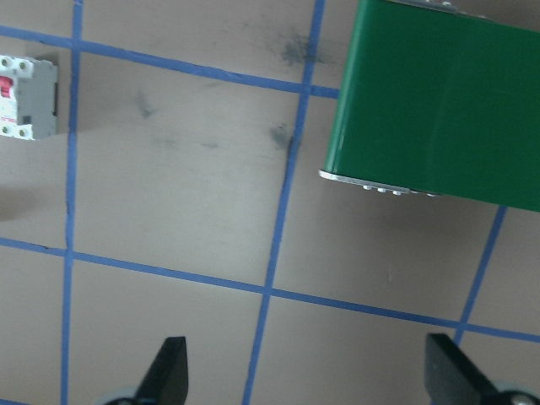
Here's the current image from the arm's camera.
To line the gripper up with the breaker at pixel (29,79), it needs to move 10 in left.
